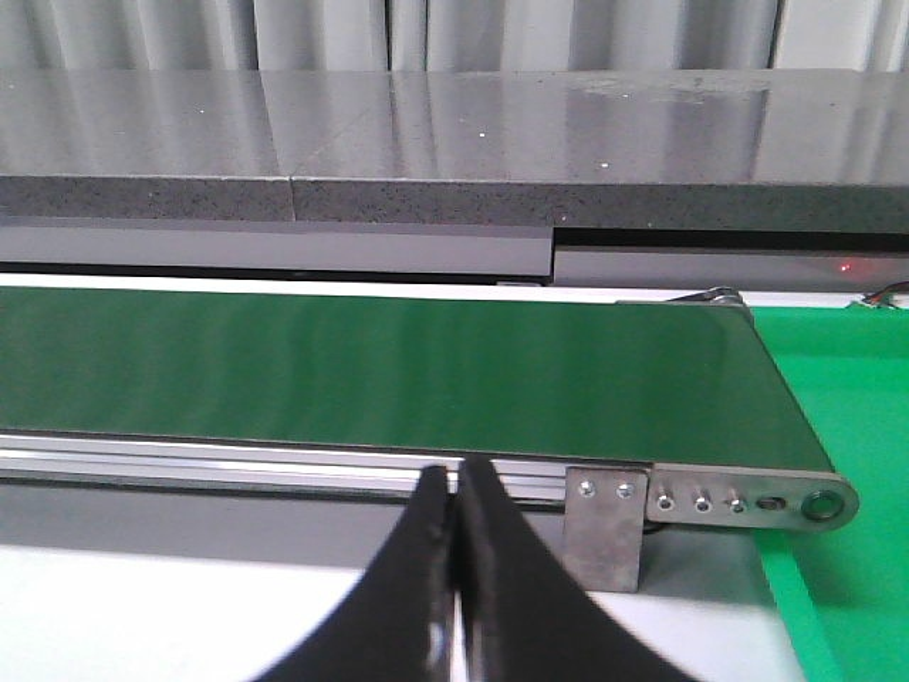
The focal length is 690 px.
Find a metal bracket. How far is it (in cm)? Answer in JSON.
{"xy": [604, 519], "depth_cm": 29.2}
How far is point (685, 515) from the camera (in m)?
0.283
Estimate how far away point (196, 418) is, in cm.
32.3
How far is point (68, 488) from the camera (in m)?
0.380
